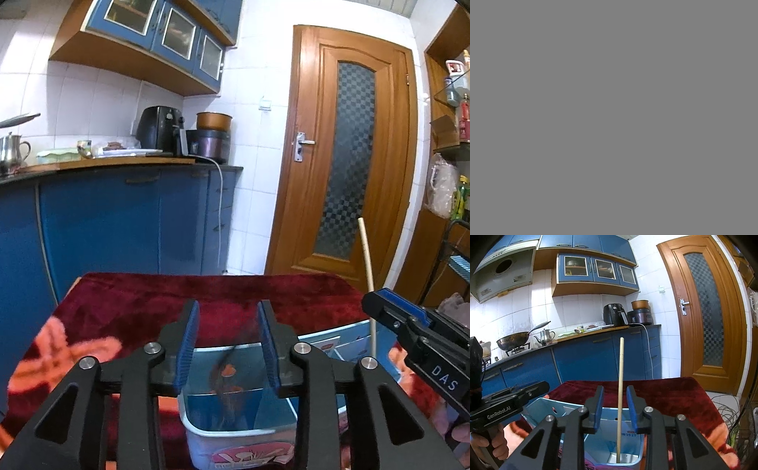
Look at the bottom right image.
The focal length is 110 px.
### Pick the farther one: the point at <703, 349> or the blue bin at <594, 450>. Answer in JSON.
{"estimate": "point at <703, 349>"}

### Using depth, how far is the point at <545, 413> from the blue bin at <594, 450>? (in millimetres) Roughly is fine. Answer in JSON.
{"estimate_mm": 124}

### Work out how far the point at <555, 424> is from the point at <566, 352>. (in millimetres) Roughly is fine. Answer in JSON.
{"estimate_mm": 662}

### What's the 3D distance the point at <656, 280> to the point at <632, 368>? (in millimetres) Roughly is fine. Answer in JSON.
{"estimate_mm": 1166}

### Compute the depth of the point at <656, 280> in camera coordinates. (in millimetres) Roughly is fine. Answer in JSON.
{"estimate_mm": 1066}

